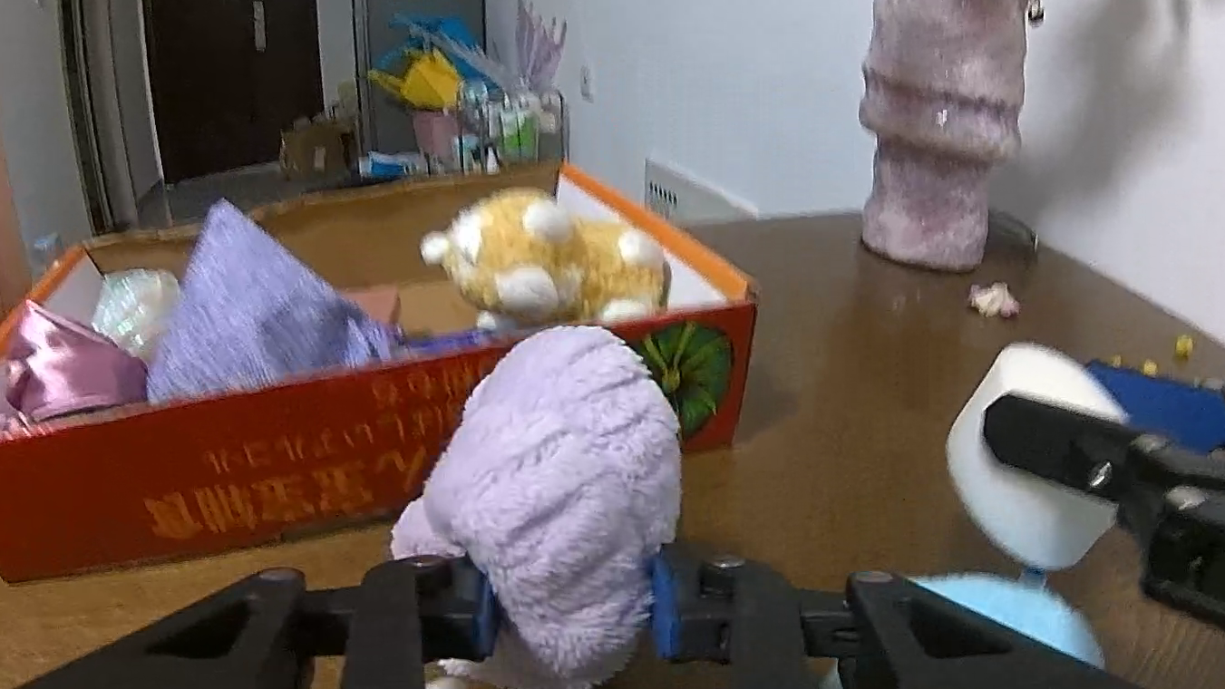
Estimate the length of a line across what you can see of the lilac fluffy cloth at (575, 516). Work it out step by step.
True size ≈ 4.4 cm
Endpoints: (435, 470), (661, 545)
Size in pixels = sqrt((661 - 435)^2 + (545 - 470)^2) = 238 px
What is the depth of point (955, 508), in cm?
24.4
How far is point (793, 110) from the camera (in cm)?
93.9
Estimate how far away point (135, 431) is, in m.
0.18
